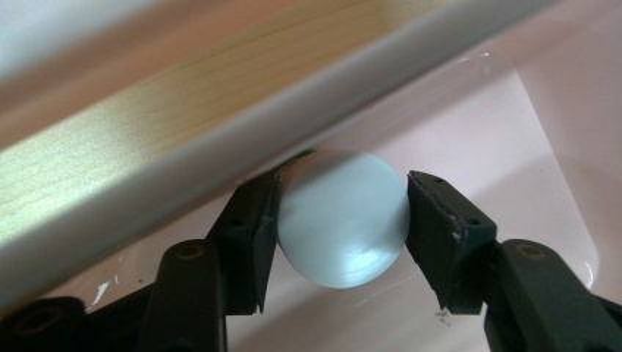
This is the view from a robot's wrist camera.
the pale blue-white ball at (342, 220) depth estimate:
8.1 centimetres
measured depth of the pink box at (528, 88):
15.6 centimetres
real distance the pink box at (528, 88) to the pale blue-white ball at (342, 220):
13.6 centimetres
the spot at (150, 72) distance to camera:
13.3 centimetres
